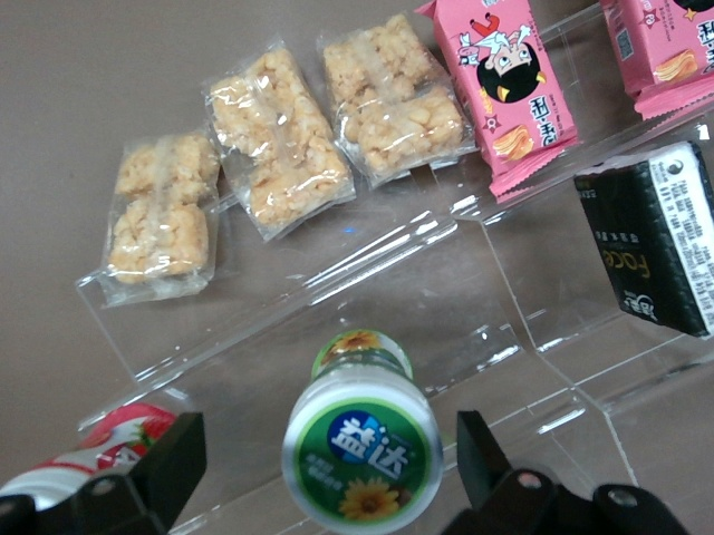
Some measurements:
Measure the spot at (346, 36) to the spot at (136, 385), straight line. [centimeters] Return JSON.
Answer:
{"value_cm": 28.9}
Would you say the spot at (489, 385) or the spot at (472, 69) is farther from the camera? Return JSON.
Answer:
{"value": "spot at (489, 385)"}
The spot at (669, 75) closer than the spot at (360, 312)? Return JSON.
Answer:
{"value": true}
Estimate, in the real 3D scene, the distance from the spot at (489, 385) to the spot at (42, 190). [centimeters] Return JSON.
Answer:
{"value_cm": 35.4}
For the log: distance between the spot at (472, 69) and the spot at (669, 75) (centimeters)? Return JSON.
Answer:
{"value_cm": 10.7}
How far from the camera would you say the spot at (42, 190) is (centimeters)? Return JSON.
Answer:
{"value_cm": 30.9}
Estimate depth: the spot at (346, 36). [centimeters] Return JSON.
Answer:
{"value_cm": 27.8}
